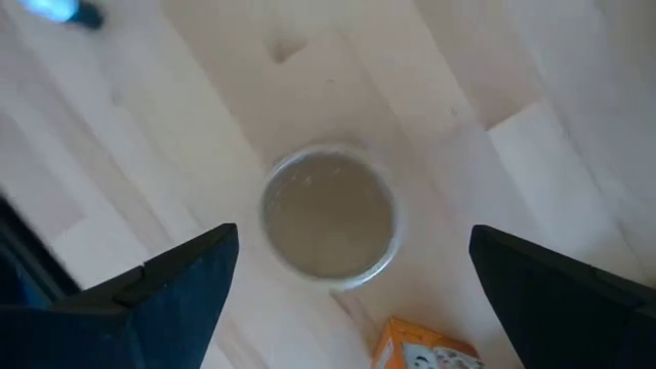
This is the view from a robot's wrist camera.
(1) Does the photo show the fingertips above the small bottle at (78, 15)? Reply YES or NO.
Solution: NO.
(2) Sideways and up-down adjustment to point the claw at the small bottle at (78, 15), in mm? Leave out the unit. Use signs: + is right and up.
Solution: [-165, 81]
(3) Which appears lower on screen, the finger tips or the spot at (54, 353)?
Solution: The spot at (54, 353).
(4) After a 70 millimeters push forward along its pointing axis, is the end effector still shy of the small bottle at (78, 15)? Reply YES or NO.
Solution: YES.
